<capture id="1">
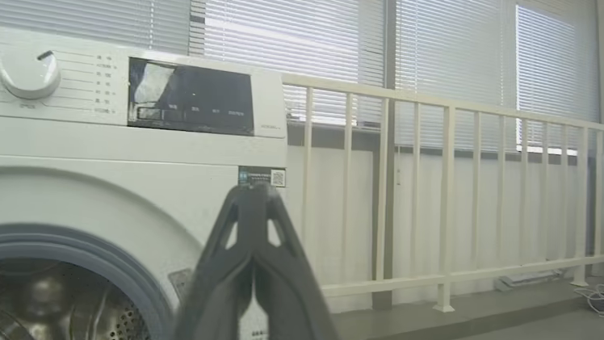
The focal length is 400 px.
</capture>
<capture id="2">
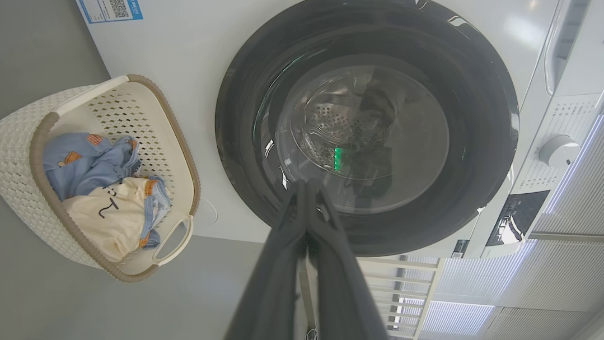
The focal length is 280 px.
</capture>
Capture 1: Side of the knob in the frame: left.
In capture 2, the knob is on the right.
